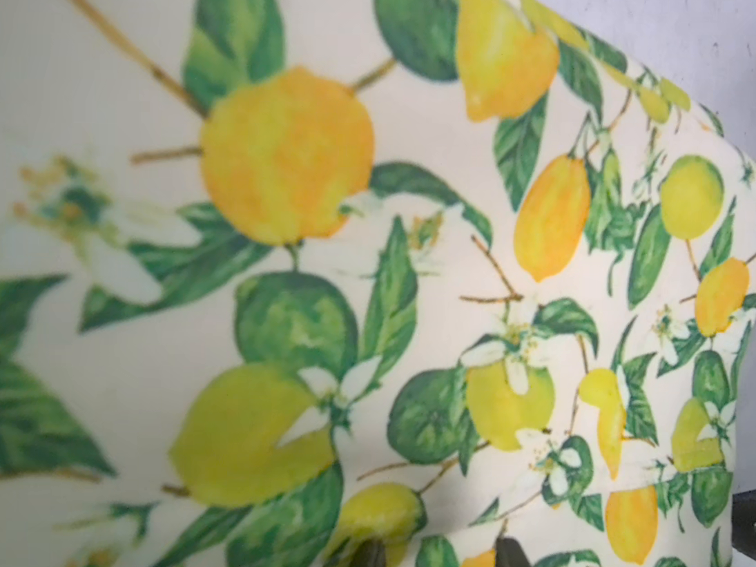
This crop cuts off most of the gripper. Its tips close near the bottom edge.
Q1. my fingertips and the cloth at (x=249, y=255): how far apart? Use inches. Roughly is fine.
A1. 3

